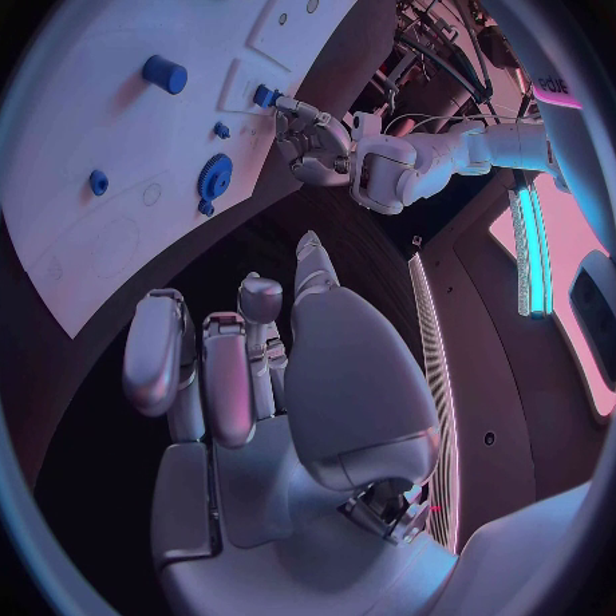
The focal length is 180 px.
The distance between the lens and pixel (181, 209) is 19.6 cm.
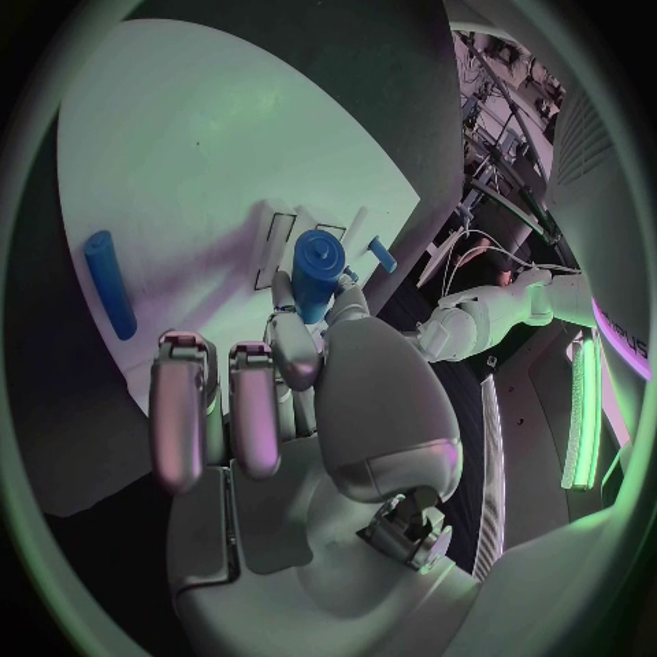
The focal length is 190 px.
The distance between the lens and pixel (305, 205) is 13.0 cm.
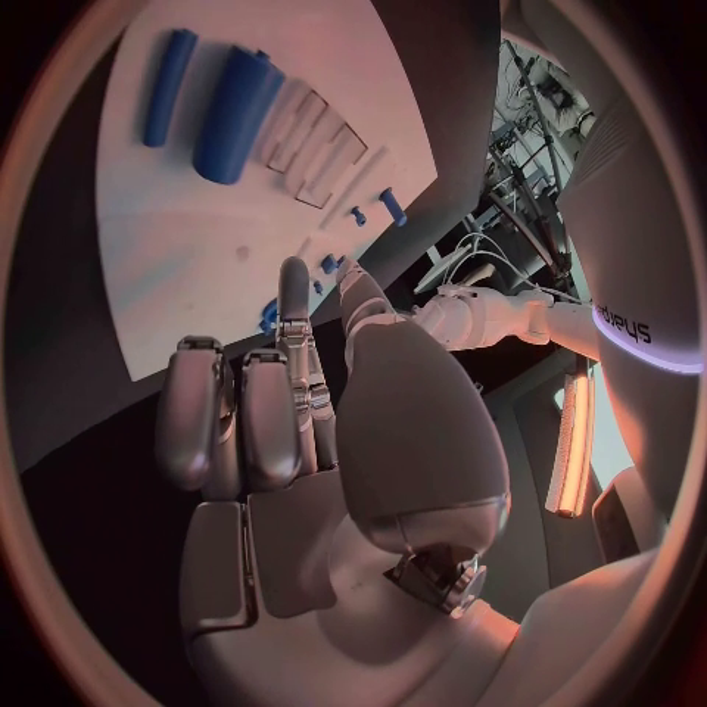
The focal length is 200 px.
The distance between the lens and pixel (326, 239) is 25.7 cm.
